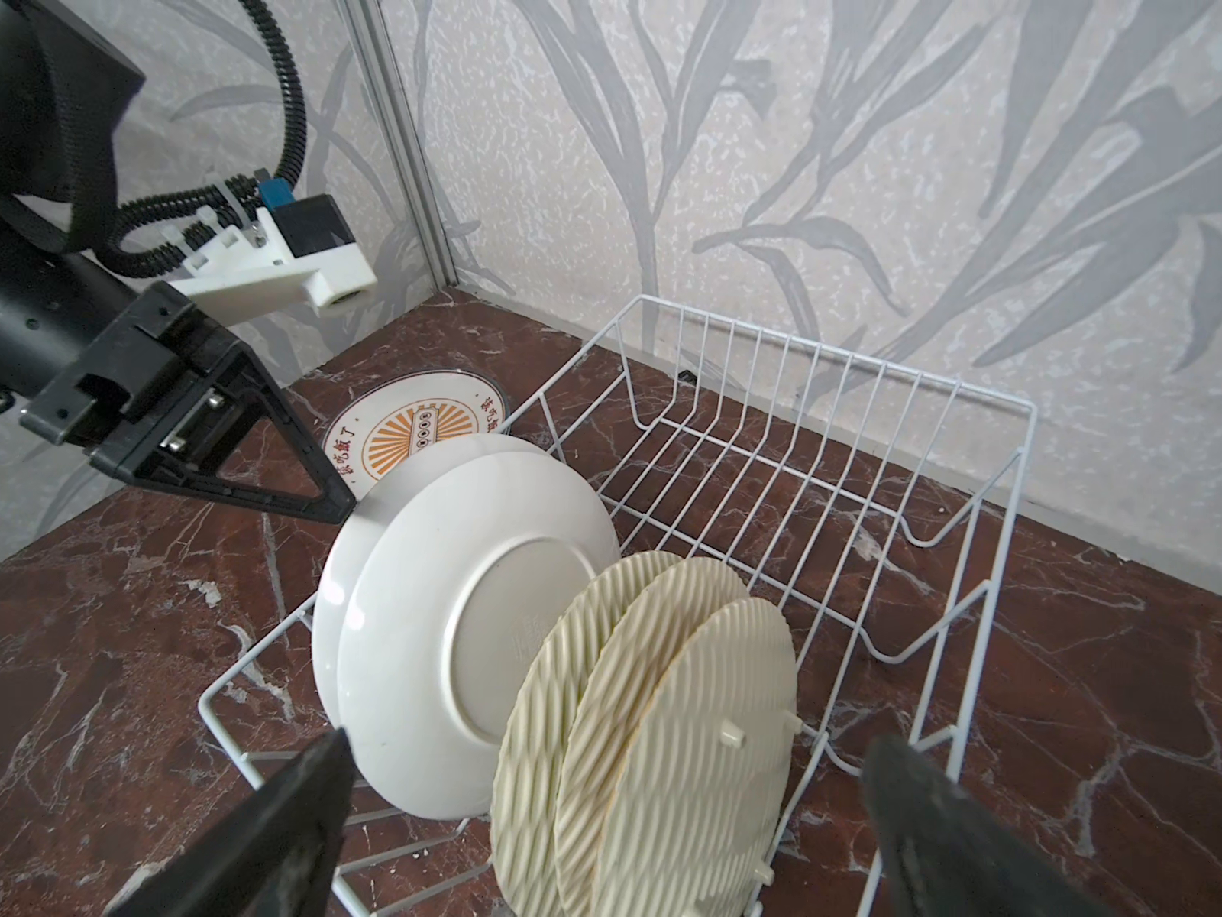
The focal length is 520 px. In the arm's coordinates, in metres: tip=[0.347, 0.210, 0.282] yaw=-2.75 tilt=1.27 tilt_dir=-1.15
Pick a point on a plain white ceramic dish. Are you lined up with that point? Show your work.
Plain white ceramic dish: at (494, 545)
Spot straight below the gripper: (640, 898)
Error right in the picture: about -0.072 m
Error up in the picture: about 0.137 m
Picture right, in the arm's axes = (cos(yaw), sin(yaw)) = (cos(-2.75), sin(-2.75)) = (-0.924, -0.382)
Picture up, in the arm's axes = (-sin(yaw), cos(yaw)) = (0.382, -0.924)
Move = error right * picture right + error up * picture up = -0.072 * (-0.924, -0.382) + 0.137 * (0.382, -0.924) = (0.119, -0.099) m
Goal = tip + move = (0.347, 0.210) + (0.119, -0.099) = (0.466, 0.111) m
Length of the move = sqrt(0.119^2 + (-0.099)^2) = 0.155 m
Lined up (within 0.02 m)? 0.155 >= 0.02, so no
